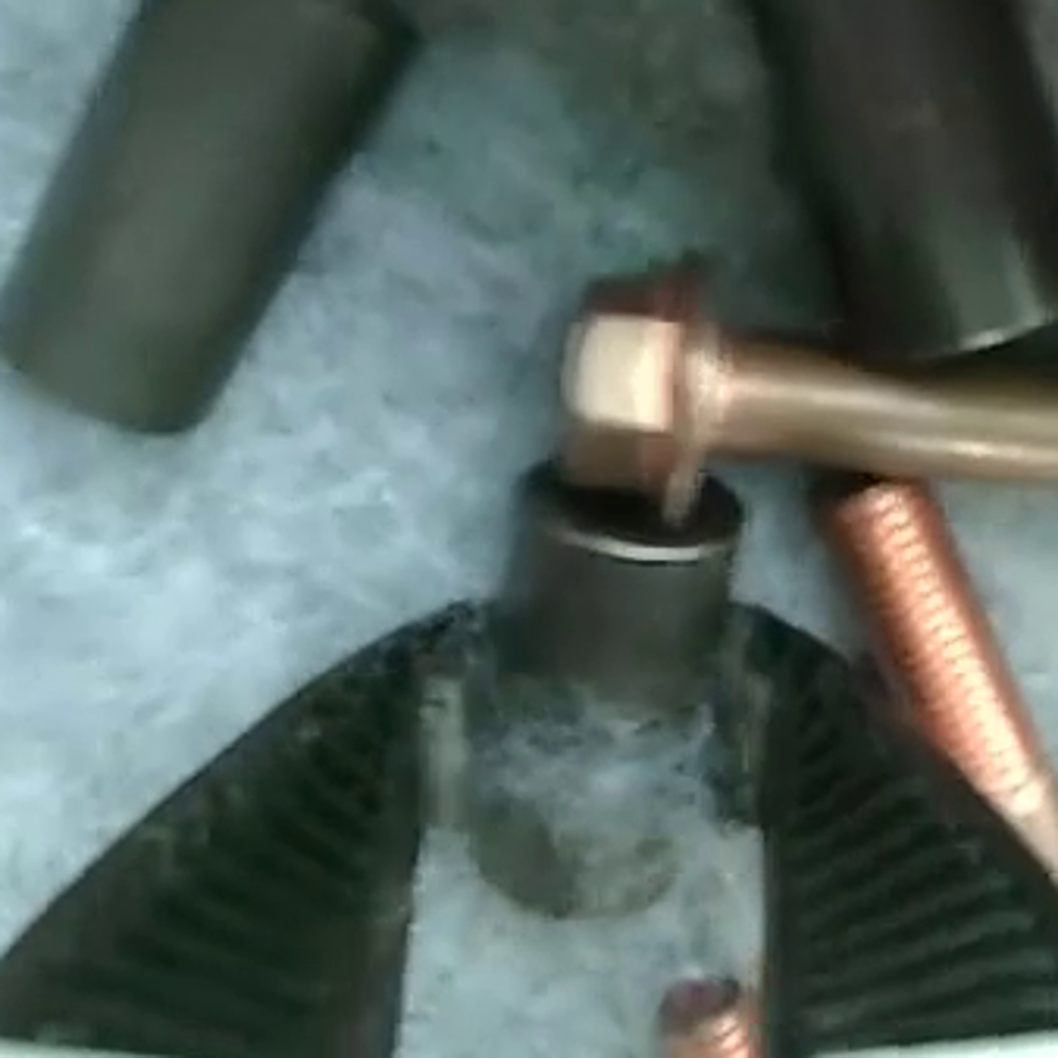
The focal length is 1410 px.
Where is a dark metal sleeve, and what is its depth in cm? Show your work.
Location: (261, 57)
Opposite edges: (86, 120), (307, 229)
Span in the image = sqrt((307 - 86)^2 + (229 - 120)^2) = 246 px
Real span ≈ 1.6 cm
Depth = focal length * real span / span in the image = 1410 * 1.6 / 246 = 9.2 cm
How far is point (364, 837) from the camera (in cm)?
9.6
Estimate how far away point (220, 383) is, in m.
0.101
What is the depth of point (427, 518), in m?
0.115
